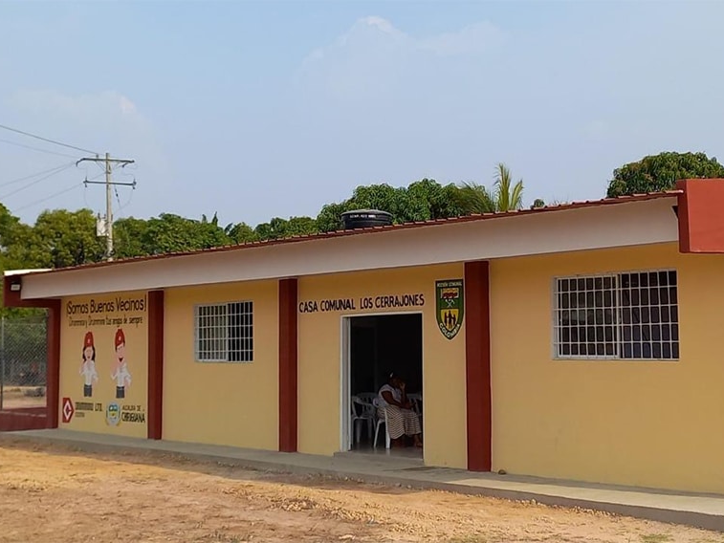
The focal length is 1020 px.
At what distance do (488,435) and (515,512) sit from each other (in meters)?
2.36

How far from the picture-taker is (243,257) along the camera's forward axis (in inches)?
602

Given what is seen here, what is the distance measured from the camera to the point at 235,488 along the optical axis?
1228cm

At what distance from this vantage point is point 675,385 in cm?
1067

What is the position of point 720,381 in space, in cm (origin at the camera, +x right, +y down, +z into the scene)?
(365, 112, 1032)

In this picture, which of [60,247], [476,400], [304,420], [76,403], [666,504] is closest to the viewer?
[666,504]

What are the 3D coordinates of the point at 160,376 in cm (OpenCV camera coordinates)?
(-353, 183, 1784)

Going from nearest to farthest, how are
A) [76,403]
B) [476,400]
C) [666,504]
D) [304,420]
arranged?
[666,504] → [476,400] → [304,420] → [76,403]

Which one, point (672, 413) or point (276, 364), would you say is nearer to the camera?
point (672, 413)

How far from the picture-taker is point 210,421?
1684cm

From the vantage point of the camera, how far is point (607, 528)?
918 centimetres

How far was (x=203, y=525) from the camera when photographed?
9.78 metres

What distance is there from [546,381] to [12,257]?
4167 centimetres

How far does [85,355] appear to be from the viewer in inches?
781

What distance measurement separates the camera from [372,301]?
14195mm

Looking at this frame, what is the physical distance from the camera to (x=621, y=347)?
11.2 m

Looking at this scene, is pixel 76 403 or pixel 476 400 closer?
pixel 476 400

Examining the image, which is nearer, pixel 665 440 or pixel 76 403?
pixel 665 440

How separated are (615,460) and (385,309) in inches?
159

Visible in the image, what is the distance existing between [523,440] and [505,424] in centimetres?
32

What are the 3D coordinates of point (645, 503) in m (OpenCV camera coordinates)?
(2.74, 2.25, 9.83)

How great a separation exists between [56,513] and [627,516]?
5812 millimetres

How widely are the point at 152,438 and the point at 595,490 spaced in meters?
9.41
